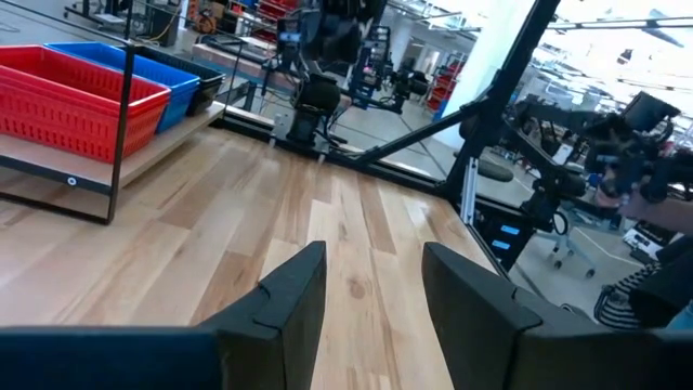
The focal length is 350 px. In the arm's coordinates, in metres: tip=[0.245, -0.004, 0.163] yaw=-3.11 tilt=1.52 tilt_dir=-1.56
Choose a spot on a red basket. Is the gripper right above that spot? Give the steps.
Red basket: pixel (61, 91)
Where the gripper would land: below the image
Offset right in the image: about -0.270 m
Offset up in the image: about 0.240 m
Image right, in the arm's axes = (cos(yaw), sin(yaw)) = (cos(-3.11), sin(-3.11)) = (-1.000, -0.032)
Image up, in the arm's axes = (-sin(yaw), cos(yaw)) = (0.032, -1.000)
Move = offset right * image right + offset up * image up = -0.270 * (-1.000, -0.032) + 0.240 * (0.032, -1.000) = (0.278, -0.231) m
Target = tip + move = (0.245, -0.004) + (0.278, -0.231) = (0.523, -0.235) m
Distance to move = sqrt(0.278^2 + (-0.231)^2) = 0.361 m
Lined up (within 0.02 m)? 0.361 >= 0.02, so no
